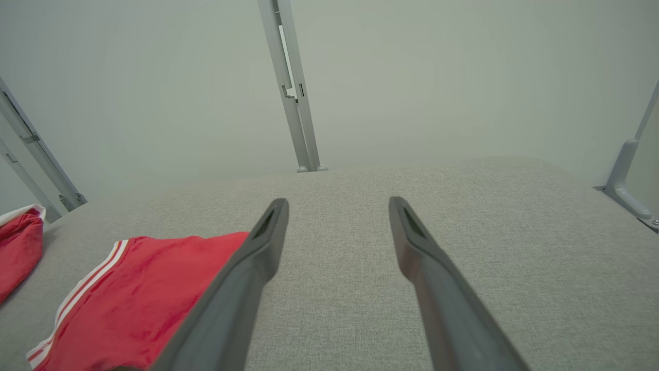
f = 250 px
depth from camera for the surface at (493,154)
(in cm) 75.8
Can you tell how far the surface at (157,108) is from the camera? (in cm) 81.3
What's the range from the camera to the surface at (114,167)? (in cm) 95.6
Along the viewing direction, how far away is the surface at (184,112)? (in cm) 81.0
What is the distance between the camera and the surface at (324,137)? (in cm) 79.3
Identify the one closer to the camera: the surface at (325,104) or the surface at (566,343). surface at (566,343)
